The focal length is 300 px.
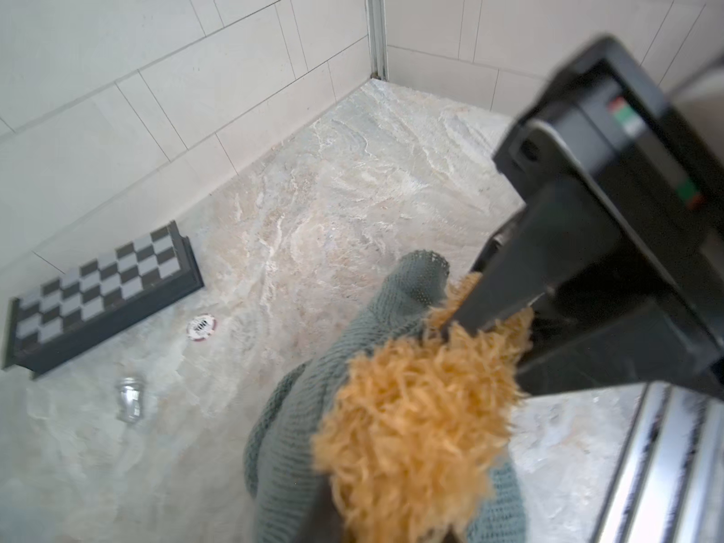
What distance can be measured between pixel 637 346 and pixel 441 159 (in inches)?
21.97

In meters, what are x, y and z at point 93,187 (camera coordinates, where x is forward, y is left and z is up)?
(0.500, 0.420, 0.123)

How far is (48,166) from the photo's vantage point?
45.3cm

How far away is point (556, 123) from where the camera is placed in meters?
0.08

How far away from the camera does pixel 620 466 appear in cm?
28.0

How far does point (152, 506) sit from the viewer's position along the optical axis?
12.46 inches

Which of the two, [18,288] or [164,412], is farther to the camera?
[18,288]

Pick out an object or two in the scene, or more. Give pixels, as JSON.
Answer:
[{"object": "bear", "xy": [414, 423]}, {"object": "garment", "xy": [377, 319]}]

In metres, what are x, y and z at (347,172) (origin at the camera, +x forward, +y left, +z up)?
(0.600, 0.028, 0.177)

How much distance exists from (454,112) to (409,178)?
224mm

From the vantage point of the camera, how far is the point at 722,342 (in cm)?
6.8

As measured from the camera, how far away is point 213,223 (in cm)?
56.3

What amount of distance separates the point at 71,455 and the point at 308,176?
510 mm

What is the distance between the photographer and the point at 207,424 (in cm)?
35.8

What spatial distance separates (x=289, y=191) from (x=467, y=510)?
580mm

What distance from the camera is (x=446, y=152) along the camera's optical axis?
1.966 ft

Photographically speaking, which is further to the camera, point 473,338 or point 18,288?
point 18,288

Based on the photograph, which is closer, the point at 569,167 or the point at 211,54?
the point at 569,167
